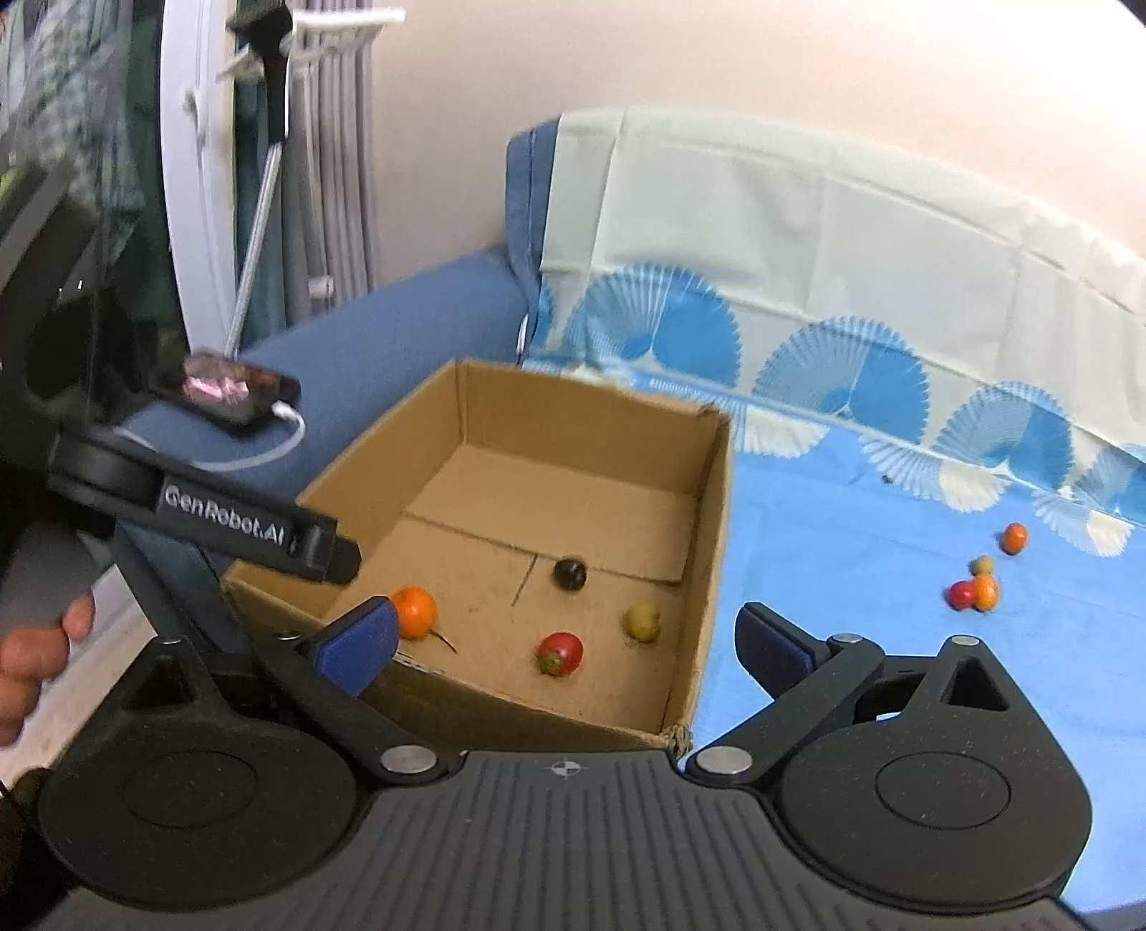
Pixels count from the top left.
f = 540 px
If this photo were flipped top-to-bottom, on which side would the phone @ (233, 392) appear, right or left?
left
Moving your eyes downward from the top of the picture, which do you hit first: the phone @ (233, 392) or the red tomato @ (559, 654)?
the phone
True or false: from the camera, it is false that the phone @ (233, 392) is left of the yellow-green fruit @ (642, 619)?
false
